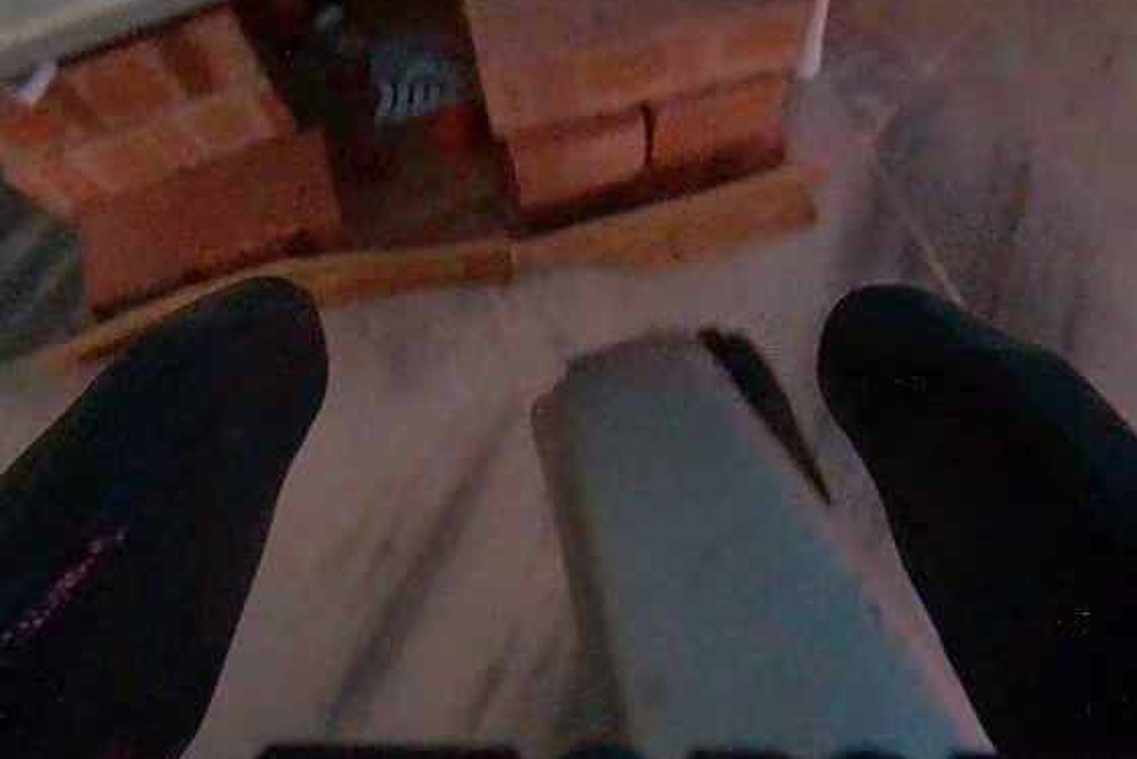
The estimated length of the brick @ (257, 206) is 19.3 cm.
